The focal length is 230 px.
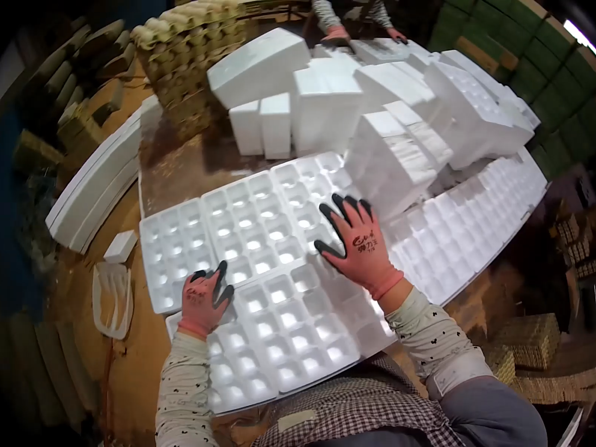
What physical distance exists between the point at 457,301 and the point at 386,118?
5.276 feet

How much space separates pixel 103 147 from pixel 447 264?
6.646 ft

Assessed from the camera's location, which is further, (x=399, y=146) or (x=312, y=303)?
(x=312, y=303)

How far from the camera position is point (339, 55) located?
631 mm

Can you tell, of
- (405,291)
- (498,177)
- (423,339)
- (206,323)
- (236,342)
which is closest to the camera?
(423,339)

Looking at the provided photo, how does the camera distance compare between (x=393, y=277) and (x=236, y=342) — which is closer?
(x=393, y=277)

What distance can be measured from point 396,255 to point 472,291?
4.905 ft

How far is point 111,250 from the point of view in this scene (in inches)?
43.67

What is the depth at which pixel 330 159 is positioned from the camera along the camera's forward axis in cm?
58.3

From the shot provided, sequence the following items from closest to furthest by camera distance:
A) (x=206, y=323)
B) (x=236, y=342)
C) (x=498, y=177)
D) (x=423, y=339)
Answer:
(x=423, y=339)
(x=206, y=323)
(x=236, y=342)
(x=498, y=177)

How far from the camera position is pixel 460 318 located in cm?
128.3

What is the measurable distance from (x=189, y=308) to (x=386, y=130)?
51.3 cm

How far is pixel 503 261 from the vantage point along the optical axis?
58.37 inches

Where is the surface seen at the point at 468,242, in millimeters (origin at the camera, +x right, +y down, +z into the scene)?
(468, 50, 503)

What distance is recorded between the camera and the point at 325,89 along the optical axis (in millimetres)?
444

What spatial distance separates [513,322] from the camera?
1.14 m

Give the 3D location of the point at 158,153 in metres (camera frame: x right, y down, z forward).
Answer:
(-0.485, -0.245, 0.664)

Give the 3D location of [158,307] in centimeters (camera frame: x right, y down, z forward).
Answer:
(-31.8, 18.5, 42.4)

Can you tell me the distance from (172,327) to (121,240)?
1.20 metres

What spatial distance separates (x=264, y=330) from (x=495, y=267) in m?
2.07

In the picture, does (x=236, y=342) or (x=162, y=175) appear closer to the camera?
(x=236, y=342)

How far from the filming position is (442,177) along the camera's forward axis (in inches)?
25.45

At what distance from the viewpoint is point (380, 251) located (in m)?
0.34
